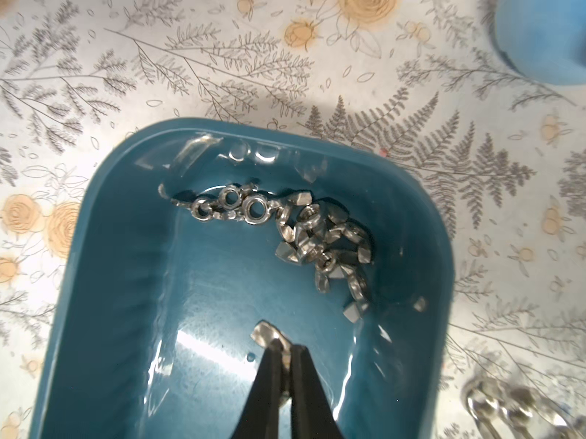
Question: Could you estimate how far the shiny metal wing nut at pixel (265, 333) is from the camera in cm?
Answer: 16.3 cm.

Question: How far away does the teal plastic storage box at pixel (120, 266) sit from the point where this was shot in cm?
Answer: 13.4 cm.

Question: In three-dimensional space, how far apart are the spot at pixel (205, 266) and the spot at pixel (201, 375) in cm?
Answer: 6.8 cm.

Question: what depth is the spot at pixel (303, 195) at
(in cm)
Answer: 15.7 cm.

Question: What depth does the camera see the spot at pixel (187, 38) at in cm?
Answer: 17.6 cm.

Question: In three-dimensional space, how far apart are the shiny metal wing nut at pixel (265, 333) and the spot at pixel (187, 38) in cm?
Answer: 20.2 cm.

